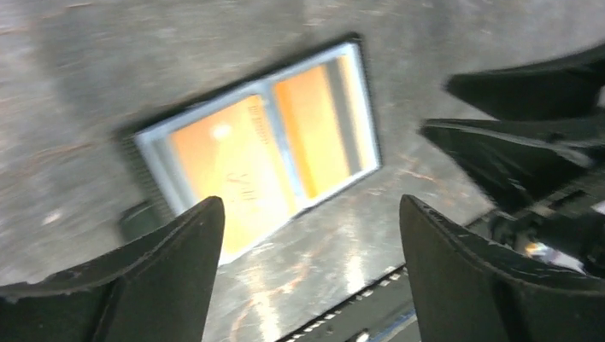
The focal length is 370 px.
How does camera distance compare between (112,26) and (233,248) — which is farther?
(233,248)

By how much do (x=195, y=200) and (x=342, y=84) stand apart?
115 millimetres

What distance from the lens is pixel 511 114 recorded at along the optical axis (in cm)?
24.7

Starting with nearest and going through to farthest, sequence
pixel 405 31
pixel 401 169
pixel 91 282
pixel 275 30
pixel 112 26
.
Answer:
pixel 91 282 → pixel 112 26 → pixel 275 30 → pixel 405 31 → pixel 401 169

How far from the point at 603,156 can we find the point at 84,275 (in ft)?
0.687

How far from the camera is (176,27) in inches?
7.24

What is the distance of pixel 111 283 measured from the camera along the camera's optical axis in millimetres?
72

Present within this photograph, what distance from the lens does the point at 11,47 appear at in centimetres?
15.5

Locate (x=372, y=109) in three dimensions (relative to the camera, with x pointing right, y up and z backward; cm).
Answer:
(5.2, 4.5, -26.8)

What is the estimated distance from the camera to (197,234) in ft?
0.386

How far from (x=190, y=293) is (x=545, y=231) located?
45.3 cm

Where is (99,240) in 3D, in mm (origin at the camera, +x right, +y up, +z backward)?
(-107, -37, -199)

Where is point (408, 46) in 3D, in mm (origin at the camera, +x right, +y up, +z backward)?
(78, 92, -266)

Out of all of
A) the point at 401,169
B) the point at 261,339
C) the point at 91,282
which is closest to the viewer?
the point at 91,282

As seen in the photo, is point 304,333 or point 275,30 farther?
point 304,333

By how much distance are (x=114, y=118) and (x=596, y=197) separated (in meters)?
0.250

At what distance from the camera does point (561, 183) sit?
0.633ft

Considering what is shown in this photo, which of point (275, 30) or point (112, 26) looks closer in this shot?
point (112, 26)

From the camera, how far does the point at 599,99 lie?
0.685ft

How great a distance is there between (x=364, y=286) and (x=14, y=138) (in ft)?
0.891

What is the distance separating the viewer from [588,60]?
20.0 cm

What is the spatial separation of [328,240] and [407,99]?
0.412 ft

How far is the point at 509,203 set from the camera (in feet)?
0.732
